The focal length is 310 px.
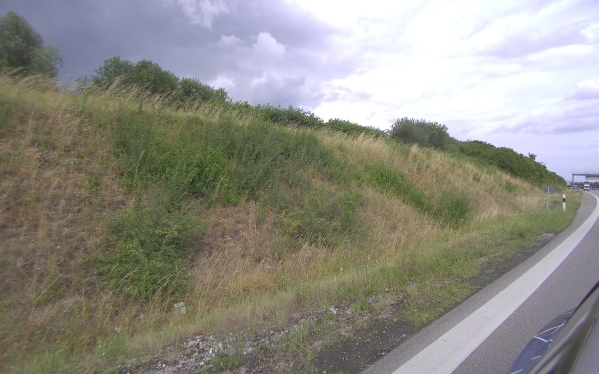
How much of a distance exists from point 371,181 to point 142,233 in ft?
33.9

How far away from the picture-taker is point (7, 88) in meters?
7.81

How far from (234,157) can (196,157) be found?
6.09 feet

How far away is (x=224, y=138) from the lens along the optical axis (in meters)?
10.4

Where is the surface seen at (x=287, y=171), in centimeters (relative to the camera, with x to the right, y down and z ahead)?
(-27, -37, 1013)

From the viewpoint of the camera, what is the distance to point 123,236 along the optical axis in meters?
5.32

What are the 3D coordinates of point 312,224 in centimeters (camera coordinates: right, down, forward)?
(42, 100, 785)

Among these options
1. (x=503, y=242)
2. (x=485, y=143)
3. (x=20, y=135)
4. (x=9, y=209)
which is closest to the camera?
(x=9, y=209)

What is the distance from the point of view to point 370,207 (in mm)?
10666

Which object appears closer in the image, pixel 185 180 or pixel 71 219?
pixel 71 219

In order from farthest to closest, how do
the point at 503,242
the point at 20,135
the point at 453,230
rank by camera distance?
the point at 453,230 > the point at 503,242 > the point at 20,135

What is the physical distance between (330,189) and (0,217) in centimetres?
736

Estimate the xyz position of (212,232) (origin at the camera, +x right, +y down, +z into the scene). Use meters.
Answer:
(-1.76, 1.00, 6.62)

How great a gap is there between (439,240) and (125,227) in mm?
8494

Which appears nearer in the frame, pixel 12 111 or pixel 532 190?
pixel 12 111

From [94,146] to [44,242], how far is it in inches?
123

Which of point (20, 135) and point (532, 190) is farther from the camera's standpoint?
point (532, 190)

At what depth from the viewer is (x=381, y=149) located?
59.9ft

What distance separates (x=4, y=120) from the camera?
21.5 ft

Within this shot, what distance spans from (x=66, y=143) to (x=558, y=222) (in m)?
16.3

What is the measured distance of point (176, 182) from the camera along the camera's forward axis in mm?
6611

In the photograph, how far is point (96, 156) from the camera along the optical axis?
7.04 m

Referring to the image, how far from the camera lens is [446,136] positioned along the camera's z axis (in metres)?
46.7
